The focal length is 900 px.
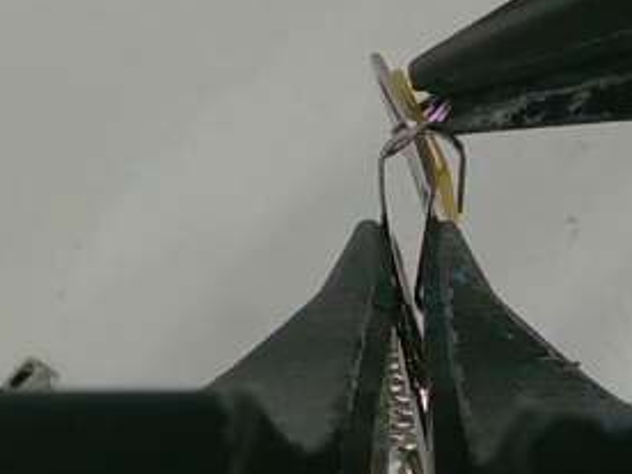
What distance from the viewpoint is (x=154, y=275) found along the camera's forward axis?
495 millimetres

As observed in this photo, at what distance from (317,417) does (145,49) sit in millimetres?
501

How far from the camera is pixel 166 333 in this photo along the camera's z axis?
0.483 meters

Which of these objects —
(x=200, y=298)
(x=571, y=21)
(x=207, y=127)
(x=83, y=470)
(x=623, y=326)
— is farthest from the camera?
(x=207, y=127)

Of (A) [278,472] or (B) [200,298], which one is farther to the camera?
(B) [200,298]

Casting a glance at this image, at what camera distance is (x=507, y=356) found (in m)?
0.089

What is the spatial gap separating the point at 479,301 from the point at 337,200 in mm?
380

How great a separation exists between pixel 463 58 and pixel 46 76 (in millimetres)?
467

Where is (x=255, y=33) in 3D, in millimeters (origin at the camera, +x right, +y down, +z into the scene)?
(-36, -121, 533)

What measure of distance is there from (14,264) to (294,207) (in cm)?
15.8

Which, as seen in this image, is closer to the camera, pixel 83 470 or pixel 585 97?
pixel 83 470

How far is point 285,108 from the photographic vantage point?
51.1 centimetres

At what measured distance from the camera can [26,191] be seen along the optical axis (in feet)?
1.742

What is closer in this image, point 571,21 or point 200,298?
point 571,21

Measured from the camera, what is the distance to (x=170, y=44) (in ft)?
1.783

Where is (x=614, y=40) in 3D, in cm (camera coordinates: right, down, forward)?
(3.9, -2.5, 11.1)

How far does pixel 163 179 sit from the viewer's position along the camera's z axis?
51.3 centimetres

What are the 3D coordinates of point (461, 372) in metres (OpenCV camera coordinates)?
(0.014, 0.013, 0.085)

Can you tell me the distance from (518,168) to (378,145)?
0.077m

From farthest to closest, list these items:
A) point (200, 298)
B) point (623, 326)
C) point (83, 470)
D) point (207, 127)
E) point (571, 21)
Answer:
1. point (207, 127)
2. point (200, 298)
3. point (623, 326)
4. point (571, 21)
5. point (83, 470)

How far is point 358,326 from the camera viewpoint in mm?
99

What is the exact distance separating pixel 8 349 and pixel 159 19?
20.8 centimetres

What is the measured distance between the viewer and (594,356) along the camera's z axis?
42.8 cm
